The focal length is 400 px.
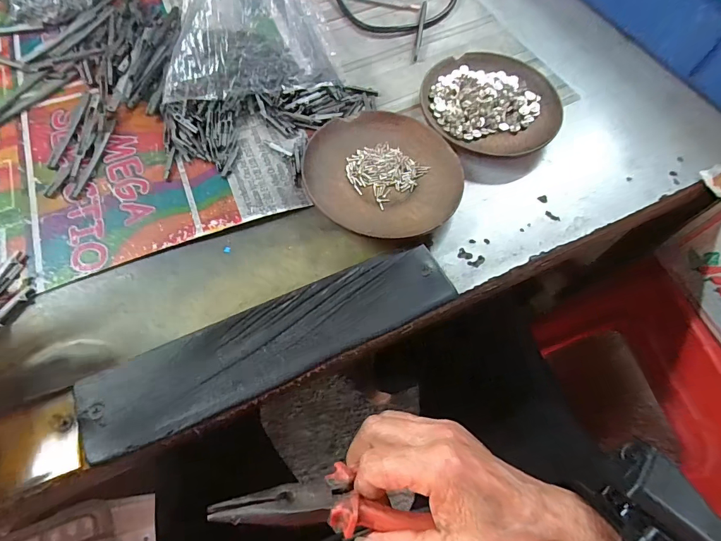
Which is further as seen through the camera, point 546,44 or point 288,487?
point 546,44

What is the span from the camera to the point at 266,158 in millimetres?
313

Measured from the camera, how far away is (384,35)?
391 millimetres

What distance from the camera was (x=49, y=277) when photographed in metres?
0.26

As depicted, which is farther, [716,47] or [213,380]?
[716,47]

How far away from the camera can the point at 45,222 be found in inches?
11.17

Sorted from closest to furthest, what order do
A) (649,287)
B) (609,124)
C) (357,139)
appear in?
(357,139), (609,124), (649,287)

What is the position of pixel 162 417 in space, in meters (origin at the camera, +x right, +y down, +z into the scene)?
(-0.108, 0.080, 0.220)

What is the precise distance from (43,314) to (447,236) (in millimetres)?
269

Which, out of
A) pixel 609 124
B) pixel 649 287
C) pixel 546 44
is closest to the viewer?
pixel 609 124

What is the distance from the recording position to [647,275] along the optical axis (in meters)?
0.47

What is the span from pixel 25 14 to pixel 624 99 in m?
0.55

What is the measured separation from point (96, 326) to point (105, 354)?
0.02m

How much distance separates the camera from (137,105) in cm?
33.6

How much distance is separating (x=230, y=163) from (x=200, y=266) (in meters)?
0.09

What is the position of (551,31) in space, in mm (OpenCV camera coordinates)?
(190, -238, 400)

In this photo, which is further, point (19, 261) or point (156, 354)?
point (19, 261)

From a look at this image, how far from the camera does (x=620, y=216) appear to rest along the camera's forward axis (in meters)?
0.30

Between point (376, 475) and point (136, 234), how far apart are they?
22.2 cm

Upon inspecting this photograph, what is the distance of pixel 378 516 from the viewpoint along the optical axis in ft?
0.72

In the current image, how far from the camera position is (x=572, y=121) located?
13.73 inches

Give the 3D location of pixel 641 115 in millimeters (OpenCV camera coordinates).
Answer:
(246, -135, 353)

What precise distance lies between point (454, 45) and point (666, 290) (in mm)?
348
